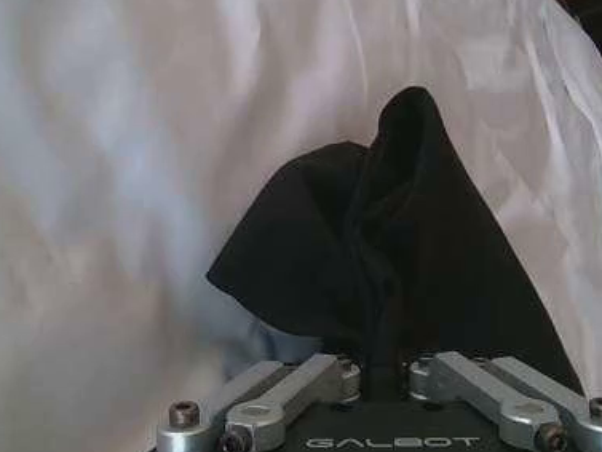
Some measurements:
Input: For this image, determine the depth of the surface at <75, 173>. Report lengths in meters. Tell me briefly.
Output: Approximately 0.155 m.
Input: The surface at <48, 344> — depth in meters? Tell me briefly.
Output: 0.141 m, roughly.
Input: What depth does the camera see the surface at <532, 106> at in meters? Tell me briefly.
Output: Somewhere near 0.712 m.
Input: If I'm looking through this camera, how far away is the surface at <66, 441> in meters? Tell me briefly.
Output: The depth is 0.142 m.
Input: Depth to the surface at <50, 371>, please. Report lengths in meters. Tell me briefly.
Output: The depth is 0.141 m.
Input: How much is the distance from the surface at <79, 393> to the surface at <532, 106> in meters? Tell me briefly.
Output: That's roughly 0.673 m.
